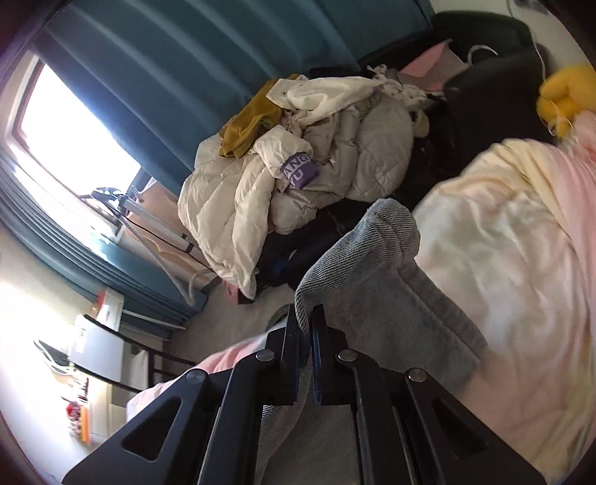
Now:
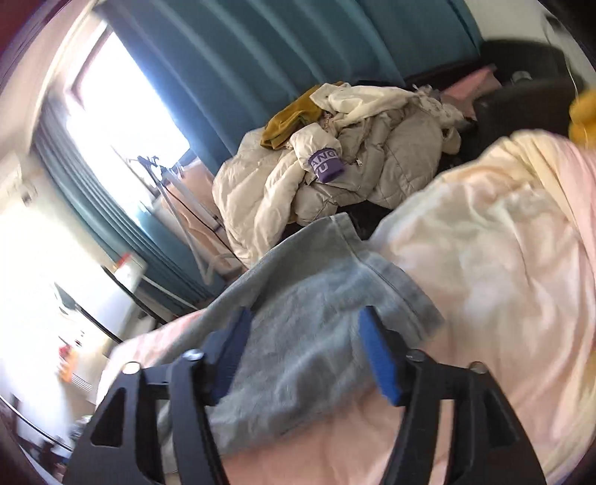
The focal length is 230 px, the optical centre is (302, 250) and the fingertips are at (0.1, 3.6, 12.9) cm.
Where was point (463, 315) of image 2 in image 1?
[487, 333]
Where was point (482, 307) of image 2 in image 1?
[501, 326]
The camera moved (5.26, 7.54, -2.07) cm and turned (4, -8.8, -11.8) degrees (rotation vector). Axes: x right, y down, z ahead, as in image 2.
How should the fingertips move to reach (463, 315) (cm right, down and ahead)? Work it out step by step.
Match in image 1: (487, 333)
Lens distortion: too large to triangulate
Estimated depth ≈ 14.8 cm
Right of the camera ≈ 13.1 cm
Down from the camera ≈ 5.2 cm
Offset = (right, down, depth) - fingertips = (13.1, 5.2, 14.8) - (0.1, 3.6, 12.9) = (13.0, 1.6, 1.9) cm
Between the fingers? no
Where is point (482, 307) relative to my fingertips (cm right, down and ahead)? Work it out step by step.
Match in image 1: (501, 326)
Lens distortion: too large to triangulate
Estimated depth ≈ 13.7 cm
Right of the camera ≈ 14.3 cm
Down from the camera ≈ 4.6 cm
Offset = (right, down, depth) - fingertips = (14.3, 4.6, 13.7) - (0.1, 3.6, 12.9) = (14.2, 1.0, 0.8) cm
Between the fingers? no
